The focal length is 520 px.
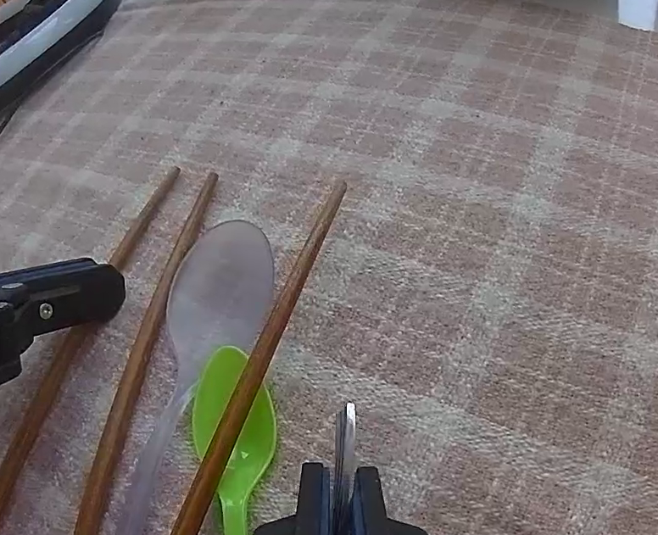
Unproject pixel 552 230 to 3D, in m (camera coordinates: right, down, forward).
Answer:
(0.072, -0.014, 0.157)

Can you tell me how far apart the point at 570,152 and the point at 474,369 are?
9.4cm

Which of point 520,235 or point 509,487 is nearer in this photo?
point 509,487

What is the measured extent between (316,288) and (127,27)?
11.16 inches

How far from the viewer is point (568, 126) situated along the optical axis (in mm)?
182

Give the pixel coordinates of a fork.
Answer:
[345,440]

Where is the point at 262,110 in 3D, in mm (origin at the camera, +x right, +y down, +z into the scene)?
(-29, -70, 224)

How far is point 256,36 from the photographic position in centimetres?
26.9

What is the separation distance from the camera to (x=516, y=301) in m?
0.15

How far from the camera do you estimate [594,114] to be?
18.4 centimetres

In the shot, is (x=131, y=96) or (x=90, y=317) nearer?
(x=90, y=317)

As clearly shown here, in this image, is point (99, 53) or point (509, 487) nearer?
point (509, 487)

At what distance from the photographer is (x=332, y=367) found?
147 mm

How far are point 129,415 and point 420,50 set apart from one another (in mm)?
197

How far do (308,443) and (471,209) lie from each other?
0.300 feet

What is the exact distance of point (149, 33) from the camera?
310mm

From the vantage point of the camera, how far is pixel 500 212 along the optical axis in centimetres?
16.6

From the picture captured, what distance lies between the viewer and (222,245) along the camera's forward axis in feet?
0.60
